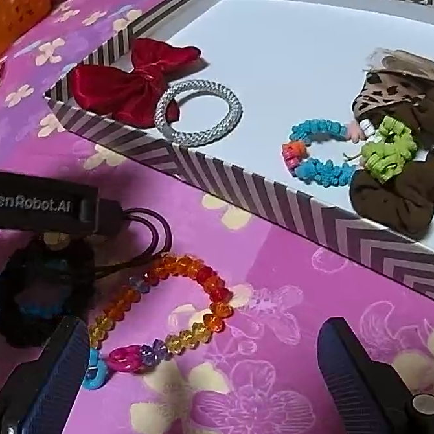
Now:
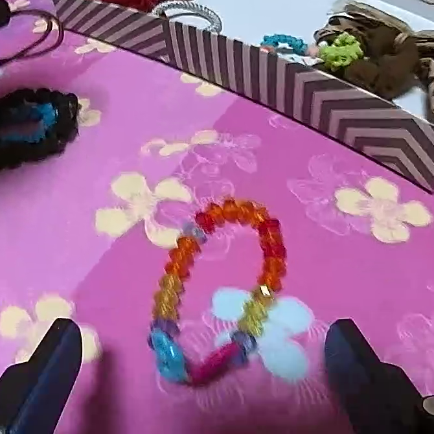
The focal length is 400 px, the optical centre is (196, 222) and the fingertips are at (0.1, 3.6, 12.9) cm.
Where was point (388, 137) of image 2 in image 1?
out of view
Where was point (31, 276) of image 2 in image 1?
out of view
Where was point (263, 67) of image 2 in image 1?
[294, 206]
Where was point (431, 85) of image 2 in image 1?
out of view
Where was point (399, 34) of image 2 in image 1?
out of view
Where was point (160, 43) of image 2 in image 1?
[170, 163]
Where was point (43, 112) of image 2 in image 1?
[58, 271]
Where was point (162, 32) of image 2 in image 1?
[170, 154]
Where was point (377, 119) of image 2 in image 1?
out of view
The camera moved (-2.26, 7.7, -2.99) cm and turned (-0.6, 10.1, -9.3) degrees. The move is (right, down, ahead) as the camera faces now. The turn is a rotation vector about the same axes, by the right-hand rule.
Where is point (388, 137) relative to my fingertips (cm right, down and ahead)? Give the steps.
Match in image 1: out of view, so can't triangulate
Estimated depth: about 17.0 cm
Right of the camera: about 9.0 cm
Down from the camera: about -4.0 cm
Offset = (right, down, depth) - fingertips = (9.0, -4.0, 17.0) - (0.1, 3.6, 12.9) = (8.9, -7.6, 4.1) cm
Between the fingers? no
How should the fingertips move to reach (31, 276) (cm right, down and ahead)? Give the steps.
Match in image 1: out of view, so can't triangulate
Estimated depth: about 16.5 cm
Right of the camera: about -7.3 cm
Down from the camera: about 2.4 cm
Offset = (right, down, depth) - fingertips = (-7.3, 2.4, 16.5) - (0.1, 3.6, 12.9) = (-7.4, -1.2, 3.6) cm
Between the fingers? no
